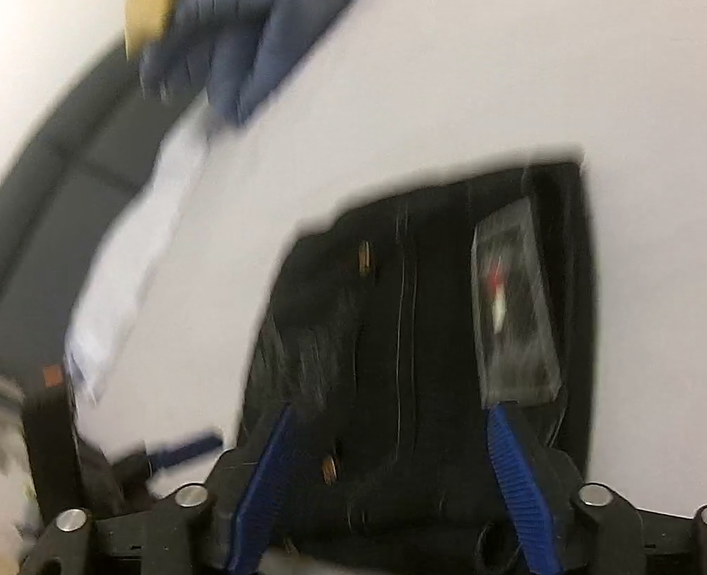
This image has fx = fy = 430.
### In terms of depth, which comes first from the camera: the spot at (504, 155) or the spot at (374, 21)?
The spot at (504, 155)

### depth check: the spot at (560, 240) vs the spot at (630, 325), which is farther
The spot at (560, 240)

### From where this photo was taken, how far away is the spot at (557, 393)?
150 millimeters

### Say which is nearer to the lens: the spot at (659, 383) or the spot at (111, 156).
The spot at (659, 383)

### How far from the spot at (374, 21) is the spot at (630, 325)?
755 millimeters

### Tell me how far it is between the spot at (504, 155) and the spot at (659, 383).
189 millimeters

